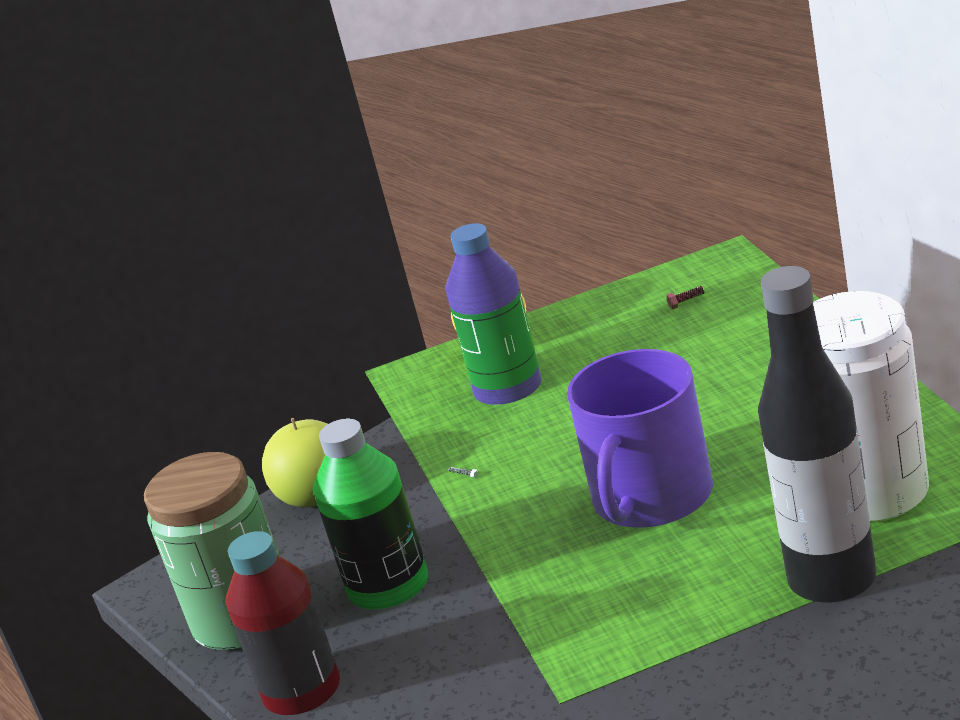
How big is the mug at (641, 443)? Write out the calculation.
Physical span ≈ 13.3 cm
Opposite edges: (623, 351), (658, 525)
Apparent span = √((658 - 623)² + (525 - 351)²) = 177 px
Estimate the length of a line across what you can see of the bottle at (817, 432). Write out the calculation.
Physical span ≈ 5.9 cm
Opposite edges: (763, 440), (856, 427)
Apparent span = √((856 - 763)² + (440 - 427)²) = 94 px
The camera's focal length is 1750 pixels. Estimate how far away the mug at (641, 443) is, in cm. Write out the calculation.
Distance from the camera = focal length · physical span / apparent span = 1750 · 13.3 / 177 = 131.5 cm
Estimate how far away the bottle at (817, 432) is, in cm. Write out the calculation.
Distance from the camera = focal length · physical span / apparent span = 1750 · 5.9 / 94 = 109.8 cm
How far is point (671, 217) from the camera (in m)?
3.257
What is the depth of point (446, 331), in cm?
307.3
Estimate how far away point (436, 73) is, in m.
4.193
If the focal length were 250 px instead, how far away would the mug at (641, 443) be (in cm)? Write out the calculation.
Distance from the camera = focal length · physical span / apparent span = 250 · 13.3 / 177 = 18.8 cm
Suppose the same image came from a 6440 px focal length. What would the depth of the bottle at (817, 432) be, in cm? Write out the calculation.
Distance from the camera = focal length · physical span / apparent span = 6440 · 5.9 / 94 = 404.2 cm
